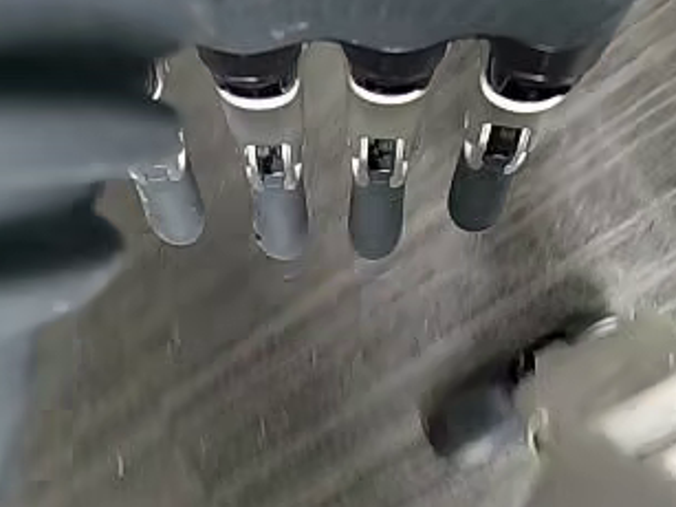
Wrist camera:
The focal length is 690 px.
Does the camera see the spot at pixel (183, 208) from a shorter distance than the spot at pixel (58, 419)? Yes
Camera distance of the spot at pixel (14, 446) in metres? 0.077
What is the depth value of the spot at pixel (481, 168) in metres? 0.196
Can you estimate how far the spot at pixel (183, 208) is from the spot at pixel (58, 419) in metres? 0.567
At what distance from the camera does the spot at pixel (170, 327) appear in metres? 0.677
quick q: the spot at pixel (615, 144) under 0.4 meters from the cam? No
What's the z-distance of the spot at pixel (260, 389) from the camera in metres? 0.651
